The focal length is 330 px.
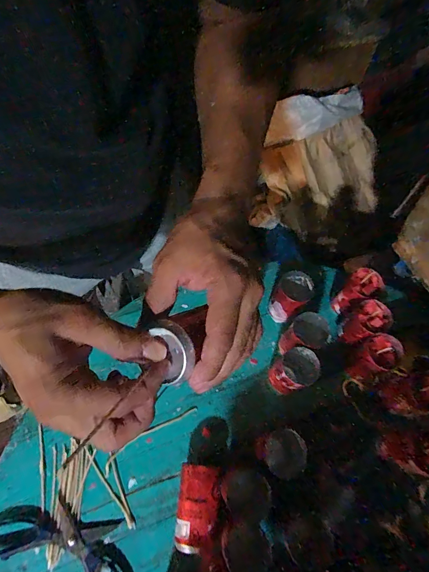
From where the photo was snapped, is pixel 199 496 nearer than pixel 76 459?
Yes

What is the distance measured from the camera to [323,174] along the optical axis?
1.08 m

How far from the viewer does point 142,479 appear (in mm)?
468

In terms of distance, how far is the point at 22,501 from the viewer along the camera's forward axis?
450 millimetres

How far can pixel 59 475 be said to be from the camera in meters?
0.46

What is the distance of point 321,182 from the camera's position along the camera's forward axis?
108.1 centimetres

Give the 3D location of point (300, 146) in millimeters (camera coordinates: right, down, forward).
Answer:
(268, -437, 1046)

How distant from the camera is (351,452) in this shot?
48.7 centimetres

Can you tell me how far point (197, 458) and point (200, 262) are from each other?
0.35 metres

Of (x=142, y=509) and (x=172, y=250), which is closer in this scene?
(x=172, y=250)

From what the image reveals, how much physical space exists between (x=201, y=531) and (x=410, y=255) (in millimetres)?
540

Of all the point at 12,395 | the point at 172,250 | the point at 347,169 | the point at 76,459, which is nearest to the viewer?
the point at 172,250

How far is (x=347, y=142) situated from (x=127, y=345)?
1.11m

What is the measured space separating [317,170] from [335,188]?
0.08 metres

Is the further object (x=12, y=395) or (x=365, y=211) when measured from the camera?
(x=365, y=211)

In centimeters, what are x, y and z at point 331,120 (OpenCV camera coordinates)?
(34.7, -49.0, 99.2)

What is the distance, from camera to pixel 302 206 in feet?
3.64

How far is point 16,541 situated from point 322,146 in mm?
1166

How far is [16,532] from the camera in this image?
43.4 cm

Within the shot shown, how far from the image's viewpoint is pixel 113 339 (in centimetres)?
23.1

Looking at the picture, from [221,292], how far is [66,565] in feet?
1.44

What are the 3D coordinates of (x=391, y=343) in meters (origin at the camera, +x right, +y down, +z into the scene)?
(0.258, 0.084, 0.488)

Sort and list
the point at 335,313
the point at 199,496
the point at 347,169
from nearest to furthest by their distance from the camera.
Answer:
the point at 199,496, the point at 335,313, the point at 347,169
